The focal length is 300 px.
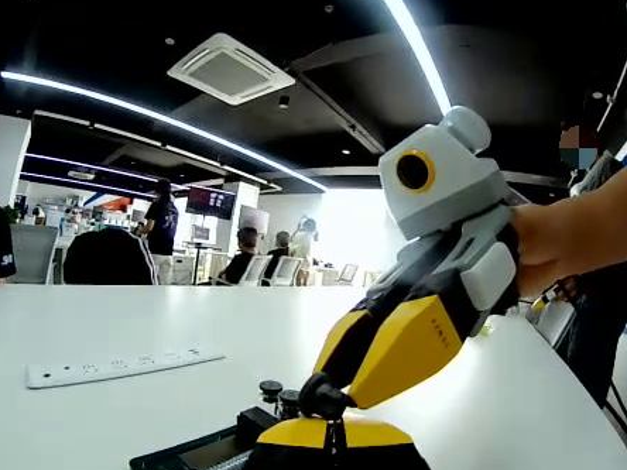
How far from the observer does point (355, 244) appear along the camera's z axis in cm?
561.0

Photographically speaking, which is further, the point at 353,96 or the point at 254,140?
the point at 254,140

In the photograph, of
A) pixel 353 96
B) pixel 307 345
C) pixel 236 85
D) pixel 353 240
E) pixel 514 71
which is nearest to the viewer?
pixel 307 345

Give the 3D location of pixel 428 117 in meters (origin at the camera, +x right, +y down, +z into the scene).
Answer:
(1.406, -1.541, 3.379)

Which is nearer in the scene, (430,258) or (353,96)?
(430,258)

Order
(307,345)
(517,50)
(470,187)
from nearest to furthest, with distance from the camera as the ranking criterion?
(470,187), (307,345), (517,50)

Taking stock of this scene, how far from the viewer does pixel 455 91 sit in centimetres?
259.8

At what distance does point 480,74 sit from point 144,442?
3.172m

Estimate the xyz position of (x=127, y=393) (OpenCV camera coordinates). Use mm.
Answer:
(-204, 155, 237)

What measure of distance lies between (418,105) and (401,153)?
356.9 cm

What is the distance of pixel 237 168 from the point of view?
5982 mm

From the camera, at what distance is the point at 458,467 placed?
6.85 inches

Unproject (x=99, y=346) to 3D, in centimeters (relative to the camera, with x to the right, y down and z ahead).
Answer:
(-31.9, 14.5, 32.8)

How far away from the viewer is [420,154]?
170mm

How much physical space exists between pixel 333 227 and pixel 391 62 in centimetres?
374.3

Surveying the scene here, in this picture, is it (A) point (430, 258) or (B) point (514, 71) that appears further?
(B) point (514, 71)

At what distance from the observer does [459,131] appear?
6.73 inches

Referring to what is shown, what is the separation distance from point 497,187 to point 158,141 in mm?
5652

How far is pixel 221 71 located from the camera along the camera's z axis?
7.963 feet

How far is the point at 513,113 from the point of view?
2.610 meters

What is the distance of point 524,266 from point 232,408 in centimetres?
29.8

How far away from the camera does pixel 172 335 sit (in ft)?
1.497

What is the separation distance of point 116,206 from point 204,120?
3.484 meters
